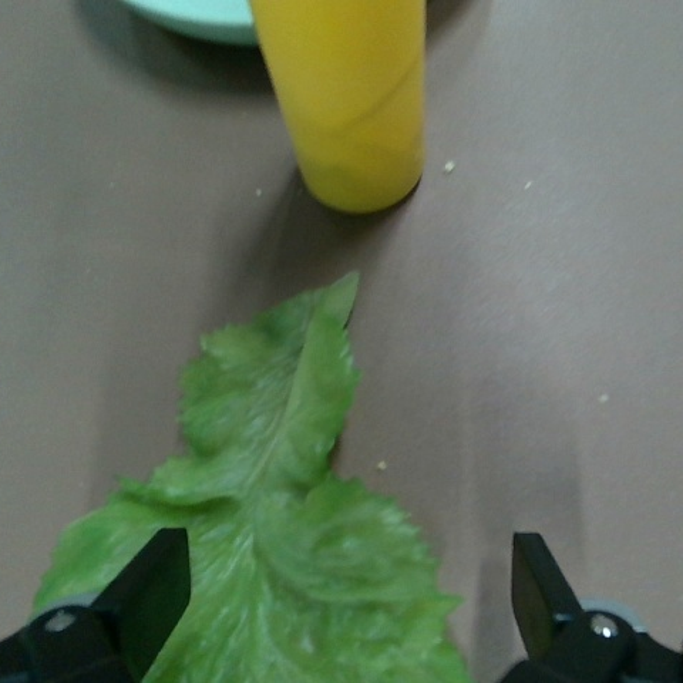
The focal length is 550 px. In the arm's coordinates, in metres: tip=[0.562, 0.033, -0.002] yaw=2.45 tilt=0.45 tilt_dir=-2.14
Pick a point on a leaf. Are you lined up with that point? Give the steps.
Leaf: at (268, 484)
Going straight down, the gripper lands at: (355, 544)
Gap right in the picture ≈ -0.025 m
Gap up in the picture ≈ 0.017 m
Picture right, in the arm's axes = (cos(yaw), sin(yaw)) = (cos(2.45), sin(2.45)) = (-0.770, 0.638)
Picture up, in the arm's axes = (-sin(yaw), cos(yaw)) = (-0.638, -0.770)
Move = gap right · picture right + gap up · picture up = -0.025 · (-0.770, 0.638) + 0.017 · (-0.638, -0.770) = (0.008, -0.029) m
Target = tip + move = (0.562, 0.033) + (0.008, -0.029) = (0.570, 0.004) m
Length of the move = √(0.008² + (-0.029)²) = 0.030 m
Lined up (within 0.02 m)? 0.030 ≥ 0.02, so no
